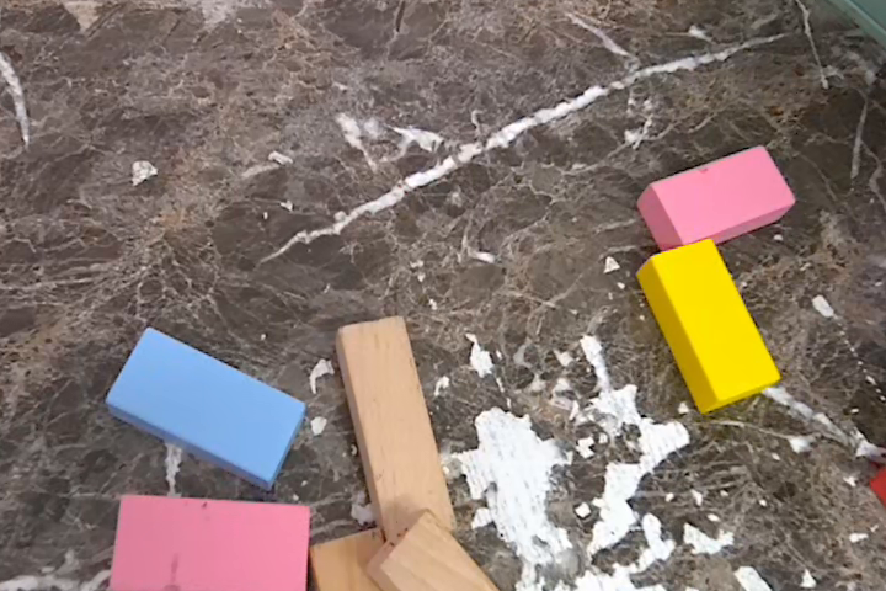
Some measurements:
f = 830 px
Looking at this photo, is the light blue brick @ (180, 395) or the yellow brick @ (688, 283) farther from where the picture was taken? the yellow brick
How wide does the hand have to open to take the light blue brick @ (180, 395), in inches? 1.2in
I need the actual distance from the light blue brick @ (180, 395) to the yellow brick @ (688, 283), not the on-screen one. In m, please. 0.196m
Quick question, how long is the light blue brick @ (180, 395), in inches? 2.4in
